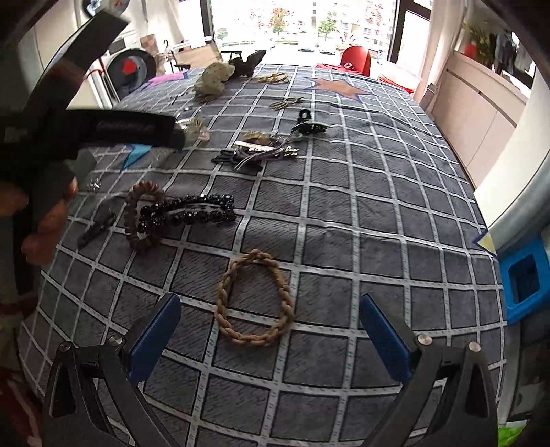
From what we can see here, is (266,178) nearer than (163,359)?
No

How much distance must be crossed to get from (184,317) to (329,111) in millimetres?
307

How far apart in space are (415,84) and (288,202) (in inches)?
76.45

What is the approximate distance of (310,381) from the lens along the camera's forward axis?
0.10 metres

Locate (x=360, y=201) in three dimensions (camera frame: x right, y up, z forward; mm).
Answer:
(79, 29, 170)

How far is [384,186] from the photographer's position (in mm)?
180

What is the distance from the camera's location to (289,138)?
21.8 centimetres

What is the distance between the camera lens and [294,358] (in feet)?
0.36

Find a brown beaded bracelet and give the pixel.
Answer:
(131, 218)

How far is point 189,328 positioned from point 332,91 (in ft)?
1.35

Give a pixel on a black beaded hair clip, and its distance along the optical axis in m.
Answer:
[193,211], 0.151 m

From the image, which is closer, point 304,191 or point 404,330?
point 404,330

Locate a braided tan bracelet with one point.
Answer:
[256, 299]

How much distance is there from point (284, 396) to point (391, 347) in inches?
2.76

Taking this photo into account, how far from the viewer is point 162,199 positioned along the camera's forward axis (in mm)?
167

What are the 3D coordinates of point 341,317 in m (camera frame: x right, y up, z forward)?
(0.046, -0.052, 0.122)

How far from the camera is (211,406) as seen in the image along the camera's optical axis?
9.3 cm

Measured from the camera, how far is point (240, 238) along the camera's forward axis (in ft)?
0.50

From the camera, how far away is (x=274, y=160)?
0.20m

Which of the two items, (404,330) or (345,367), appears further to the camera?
(345,367)
